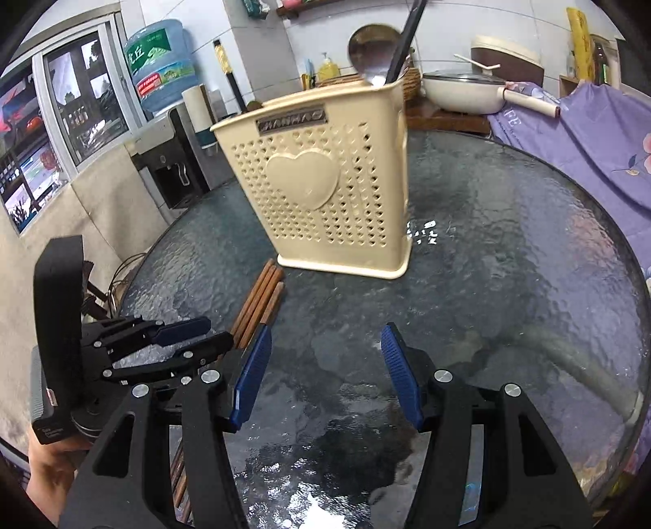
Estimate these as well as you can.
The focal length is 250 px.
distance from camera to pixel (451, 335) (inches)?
6.5
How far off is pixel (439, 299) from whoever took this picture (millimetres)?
190
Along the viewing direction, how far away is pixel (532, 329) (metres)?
0.142
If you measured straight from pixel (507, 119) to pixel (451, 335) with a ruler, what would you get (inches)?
28.5
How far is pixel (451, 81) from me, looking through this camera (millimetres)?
502
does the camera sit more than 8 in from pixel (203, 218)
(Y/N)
Y
